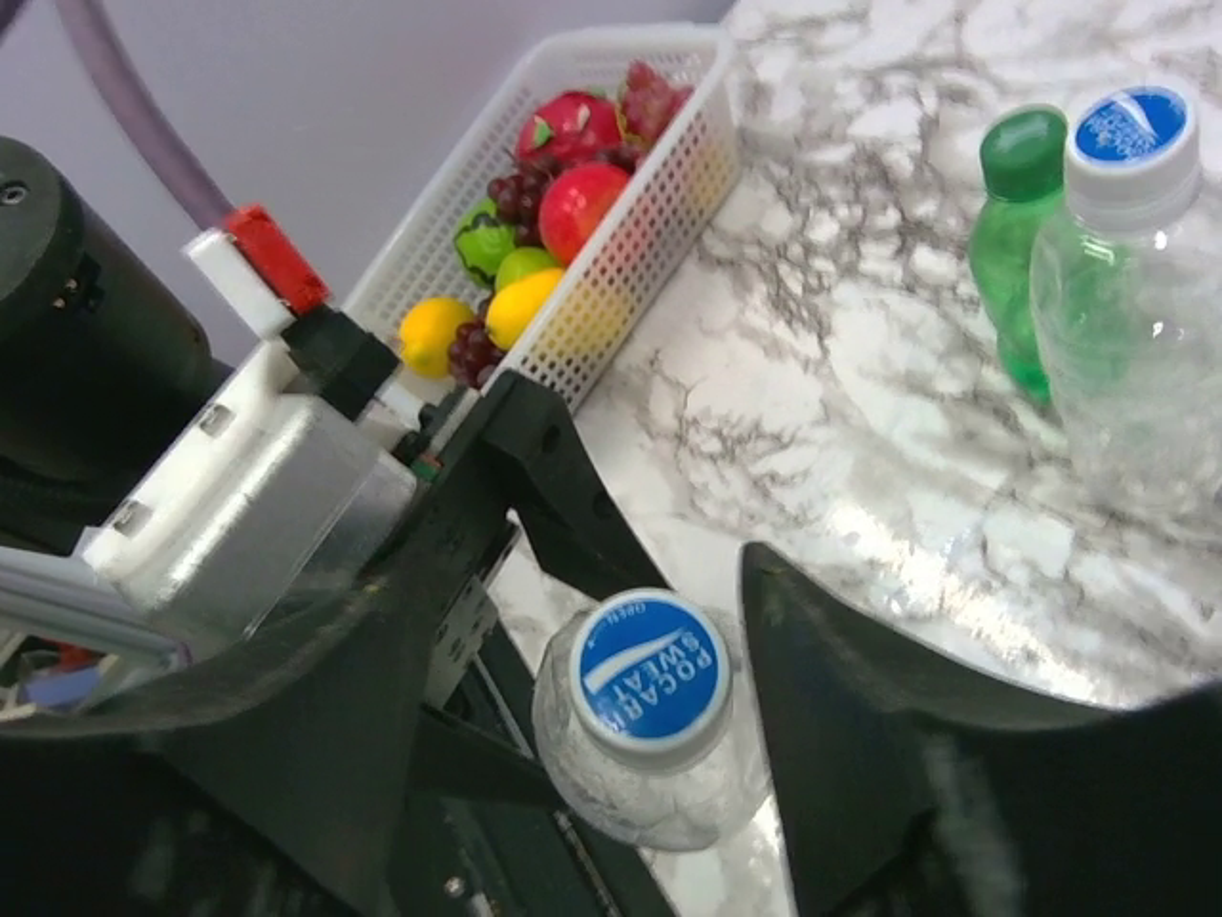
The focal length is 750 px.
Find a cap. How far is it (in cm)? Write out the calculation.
Location: (646, 663)
Edges: (650, 591), (650, 768)
Apparent span = 768 - 591 = 177 px
Physical span: about 3.1 cm
Depth = focal length * physical span / apparent span = 750 * 3.1 / 177 = 13.1 cm
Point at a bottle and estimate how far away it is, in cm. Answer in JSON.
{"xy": [1024, 144], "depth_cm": 27.1}
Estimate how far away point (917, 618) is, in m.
0.377
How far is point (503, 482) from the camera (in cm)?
20.2
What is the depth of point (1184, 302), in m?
0.221
